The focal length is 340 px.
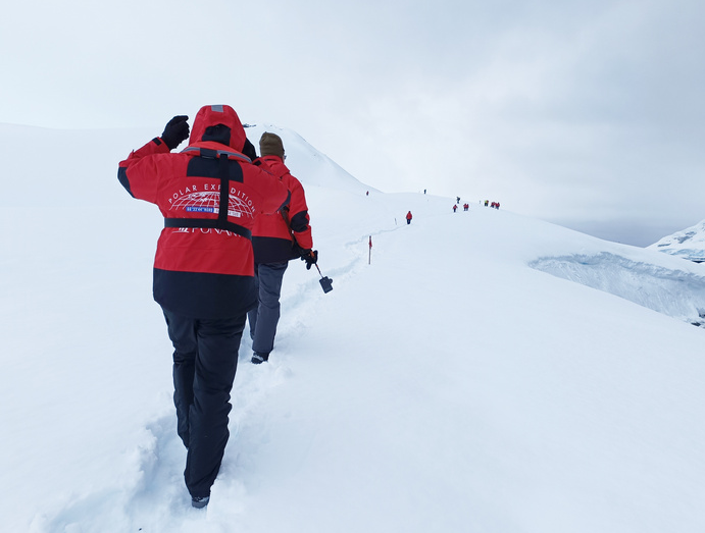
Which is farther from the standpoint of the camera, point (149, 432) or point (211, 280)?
point (149, 432)

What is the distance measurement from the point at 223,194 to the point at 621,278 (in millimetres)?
30520

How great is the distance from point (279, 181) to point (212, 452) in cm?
181

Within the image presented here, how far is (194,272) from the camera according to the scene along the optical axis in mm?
1962

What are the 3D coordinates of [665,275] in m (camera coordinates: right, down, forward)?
(21.84, 0.71, 26.33)

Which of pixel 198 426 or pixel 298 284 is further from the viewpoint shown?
pixel 298 284

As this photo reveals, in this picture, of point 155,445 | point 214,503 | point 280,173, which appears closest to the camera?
point 214,503

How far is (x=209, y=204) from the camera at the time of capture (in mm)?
1992

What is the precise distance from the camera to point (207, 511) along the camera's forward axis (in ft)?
6.21

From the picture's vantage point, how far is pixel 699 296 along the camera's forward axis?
27296 millimetres

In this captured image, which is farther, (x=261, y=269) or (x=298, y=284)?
(x=298, y=284)

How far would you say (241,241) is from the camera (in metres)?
2.12

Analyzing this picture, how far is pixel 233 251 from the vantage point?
6.79ft

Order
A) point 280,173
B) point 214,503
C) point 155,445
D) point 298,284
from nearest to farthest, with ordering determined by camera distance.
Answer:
1. point 214,503
2. point 155,445
3. point 280,173
4. point 298,284

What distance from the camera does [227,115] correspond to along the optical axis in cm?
222

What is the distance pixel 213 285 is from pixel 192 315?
8.4 inches

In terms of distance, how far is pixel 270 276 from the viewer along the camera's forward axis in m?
3.80

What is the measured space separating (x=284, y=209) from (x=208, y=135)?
1564 millimetres

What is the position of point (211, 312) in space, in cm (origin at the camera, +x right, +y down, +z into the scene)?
(-86, 27, 198)

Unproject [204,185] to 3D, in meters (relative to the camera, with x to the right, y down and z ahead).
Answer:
(-0.89, -0.47, 1.98)

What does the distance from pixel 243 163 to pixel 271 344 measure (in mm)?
2262

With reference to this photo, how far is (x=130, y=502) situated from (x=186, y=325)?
109cm

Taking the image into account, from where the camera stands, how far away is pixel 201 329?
2073 millimetres
